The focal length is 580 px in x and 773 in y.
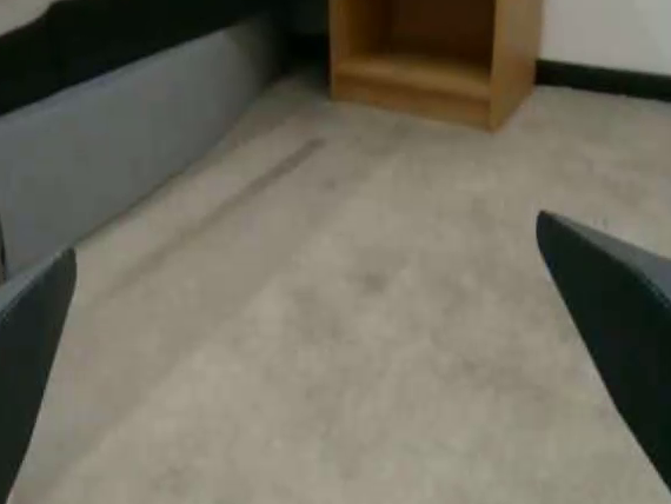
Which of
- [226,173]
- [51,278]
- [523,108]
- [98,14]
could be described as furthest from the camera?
[523,108]

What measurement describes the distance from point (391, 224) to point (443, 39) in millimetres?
700

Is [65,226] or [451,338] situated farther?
[65,226]

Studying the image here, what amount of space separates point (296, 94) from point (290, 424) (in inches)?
36.44

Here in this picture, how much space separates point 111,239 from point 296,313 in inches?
13.71

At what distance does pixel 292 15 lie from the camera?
1.650m

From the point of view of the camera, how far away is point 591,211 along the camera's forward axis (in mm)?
982

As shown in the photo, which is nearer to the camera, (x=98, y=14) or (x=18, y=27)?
(x=18, y=27)

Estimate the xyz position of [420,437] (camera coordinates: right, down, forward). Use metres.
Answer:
(0.084, 0.139, 0.618)

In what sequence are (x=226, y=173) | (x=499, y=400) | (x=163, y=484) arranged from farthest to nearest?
(x=226, y=173) → (x=499, y=400) → (x=163, y=484)

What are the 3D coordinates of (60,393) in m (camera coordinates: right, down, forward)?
(-0.319, 0.124, 0.649)

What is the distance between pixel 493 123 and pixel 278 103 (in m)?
0.498

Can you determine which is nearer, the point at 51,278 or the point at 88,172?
the point at 51,278

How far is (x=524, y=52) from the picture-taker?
1.332 metres

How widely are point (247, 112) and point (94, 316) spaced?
0.673 metres

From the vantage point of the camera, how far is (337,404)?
648 mm

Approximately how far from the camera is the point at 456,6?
4.807 feet

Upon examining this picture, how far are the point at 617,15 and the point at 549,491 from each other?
41.03 inches

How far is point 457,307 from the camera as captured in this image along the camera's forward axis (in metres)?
0.784

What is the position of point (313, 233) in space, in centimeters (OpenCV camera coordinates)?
(-3.7, -2.3, 92.4)

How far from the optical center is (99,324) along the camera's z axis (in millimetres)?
748

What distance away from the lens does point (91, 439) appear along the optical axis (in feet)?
1.970

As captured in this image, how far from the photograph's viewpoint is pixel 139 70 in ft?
3.131
